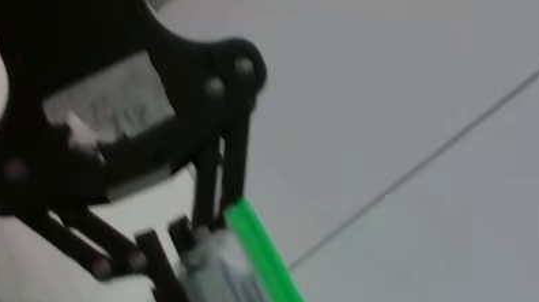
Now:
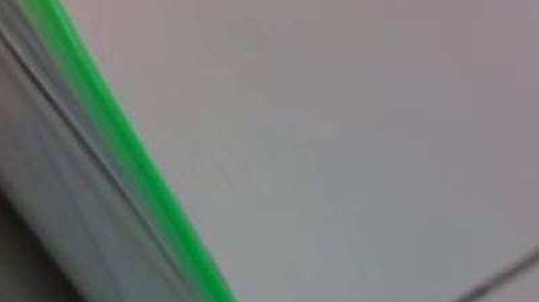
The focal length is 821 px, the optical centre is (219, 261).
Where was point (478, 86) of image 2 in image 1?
out of view
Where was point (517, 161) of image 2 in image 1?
out of view
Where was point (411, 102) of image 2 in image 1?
out of view
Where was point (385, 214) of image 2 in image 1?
out of view
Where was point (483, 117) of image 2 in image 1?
out of view
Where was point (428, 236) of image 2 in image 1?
out of view
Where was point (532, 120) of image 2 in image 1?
out of view
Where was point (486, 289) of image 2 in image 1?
out of view
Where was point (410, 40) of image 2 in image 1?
out of view
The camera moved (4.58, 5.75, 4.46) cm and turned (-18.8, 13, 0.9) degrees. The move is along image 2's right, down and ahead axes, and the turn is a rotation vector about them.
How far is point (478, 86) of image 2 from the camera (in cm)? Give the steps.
Same point in image 1: out of view, so can't triangulate
Depth ≈ 42.6 cm
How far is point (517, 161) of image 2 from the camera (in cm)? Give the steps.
Same point in image 1: out of view, so can't triangulate
Depth ≈ 41.2 cm
